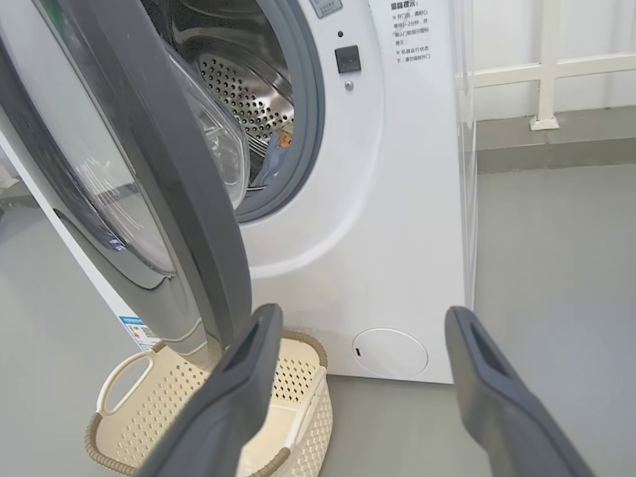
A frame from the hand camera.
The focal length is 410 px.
- front-most of the spot at (x=633, y=244), the spot at (x=265, y=235): the spot at (x=265, y=235)
- nearer the camera, the spot at (x=268, y=267) or the spot at (x=405, y=237): the spot at (x=405, y=237)
- camera distance difference the spot at (x=570, y=369) vs the spot at (x=365, y=86): 5.0 in
